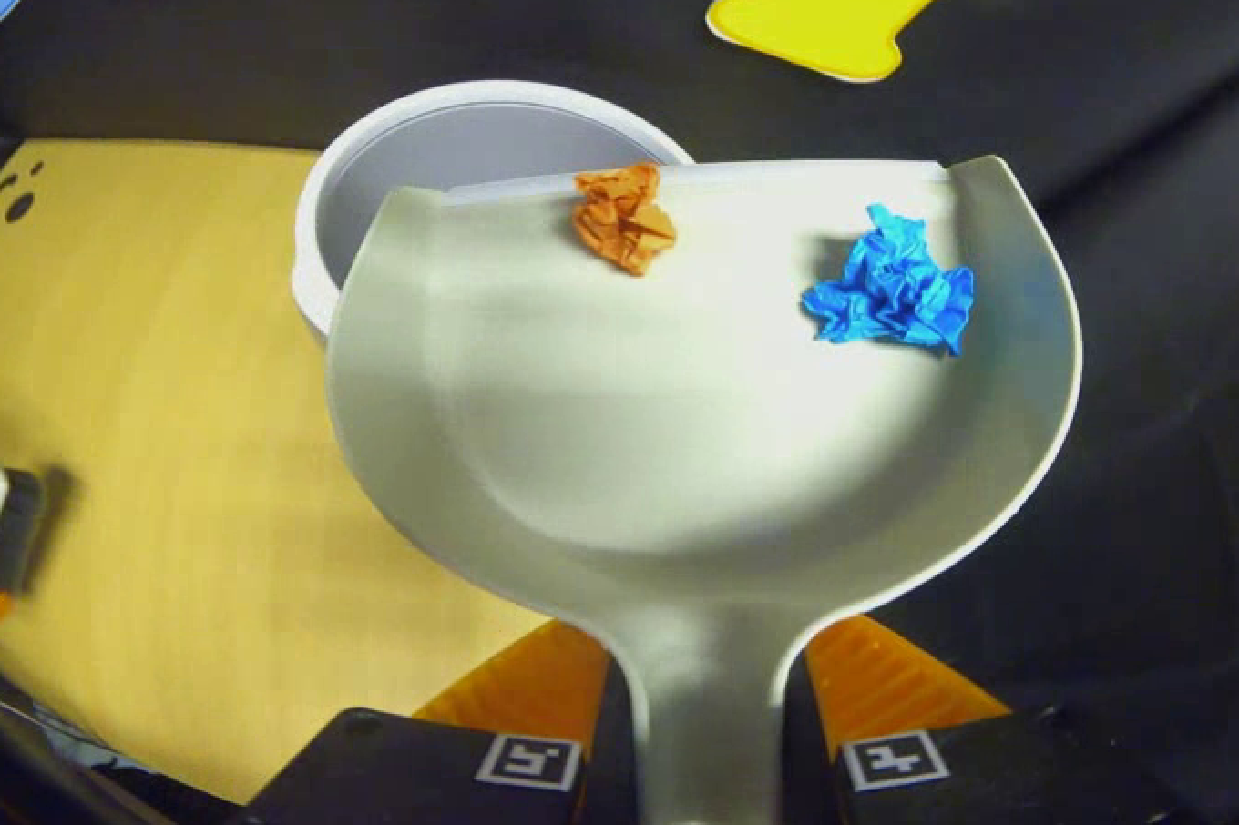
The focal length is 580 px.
If the orange paper wad at (622, 213) had been mistakenly moved to exactly where the blue paper wad at (891, 286) is, which way would it need to go back in the image, left or right?
left
If air were blown at the blue paper wad at (891, 286) from the outside inward toward the photo's middle, which way would the blue paper wad at (891, 286) be pushed, left or right?
left
